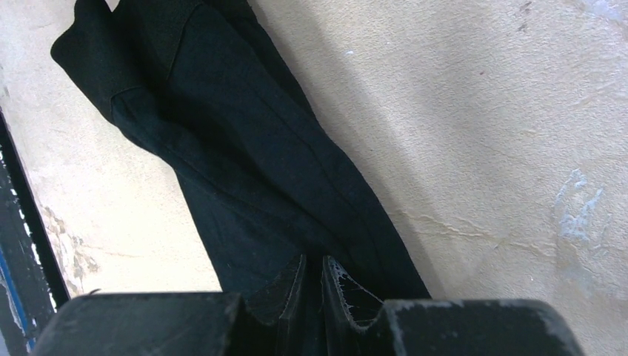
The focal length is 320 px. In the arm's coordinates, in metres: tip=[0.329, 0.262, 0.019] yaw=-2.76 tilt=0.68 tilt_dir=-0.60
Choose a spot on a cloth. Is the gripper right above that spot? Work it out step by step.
Cloth: at (173, 63)
Where the gripper would land: (314, 261)
Gap right in the picture: about -0.057 m
Gap up in the picture: about 0.087 m
Picture right, in the arm's axes = (cos(yaw), sin(yaw)) = (cos(-2.76), sin(-2.76)) = (-0.928, -0.372)
Picture up, in the arm's axes = (-sin(yaw), cos(yaw)) = (0.372, -0.928)
Move = gap right * picture right + gap up * picture up = -0.057 * (-0.928, -0.372) + 0.087 * (0.372, -0.928) = (0.085, -0.060) m
New position = tip + move = (0.329, 0.262) + (0.085, -0.060) = (0.414, 0.202) m
Length of the move = sqrt(0.085^2 + (-0.060)^2) = 0.104 m
Lined up (within 0.02 m)? 0.104 >= 0.02, so no
